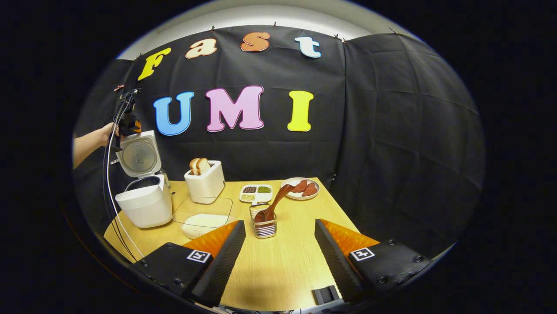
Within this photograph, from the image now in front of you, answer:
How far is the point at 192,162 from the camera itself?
0.543 meters

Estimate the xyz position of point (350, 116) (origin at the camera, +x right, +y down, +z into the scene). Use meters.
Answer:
(0.522, -0.363, 0.890)

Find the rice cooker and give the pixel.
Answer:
(144, 204)

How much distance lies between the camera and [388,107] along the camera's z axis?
23.26 inches

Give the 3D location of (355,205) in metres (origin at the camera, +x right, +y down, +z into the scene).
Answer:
(0.546, 0.371, 0.854)

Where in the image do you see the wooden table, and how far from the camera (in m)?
(279, 266), 0.279 m

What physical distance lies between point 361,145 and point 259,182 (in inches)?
28.35

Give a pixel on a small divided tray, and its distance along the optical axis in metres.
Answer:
(256, 193), 0.654 metres

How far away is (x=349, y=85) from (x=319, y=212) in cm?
102.5

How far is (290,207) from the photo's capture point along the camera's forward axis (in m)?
0.558

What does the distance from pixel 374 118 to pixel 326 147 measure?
1.393ft

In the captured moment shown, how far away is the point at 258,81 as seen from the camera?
0.729 m

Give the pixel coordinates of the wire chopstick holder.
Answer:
(263, 225)

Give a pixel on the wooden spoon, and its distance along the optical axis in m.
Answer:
[273,203], 0.414 m

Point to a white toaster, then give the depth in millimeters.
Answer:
(205, 181), 531 millimeters

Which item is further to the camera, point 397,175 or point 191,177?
point 397,175

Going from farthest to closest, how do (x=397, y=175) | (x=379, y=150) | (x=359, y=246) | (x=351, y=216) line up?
1. (x=351, y=216)
2. (x=379, y=150)
3. (x=397, y=175)
4. (x=359, y=246)

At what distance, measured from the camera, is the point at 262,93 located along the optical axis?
0.759 m

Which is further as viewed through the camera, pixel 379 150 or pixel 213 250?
pixel 379 150

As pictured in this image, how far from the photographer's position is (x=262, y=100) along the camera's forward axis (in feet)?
2.546

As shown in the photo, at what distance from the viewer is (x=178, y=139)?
717 mm

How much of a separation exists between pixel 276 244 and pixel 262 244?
0.144ft

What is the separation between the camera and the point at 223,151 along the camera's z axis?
0.819m
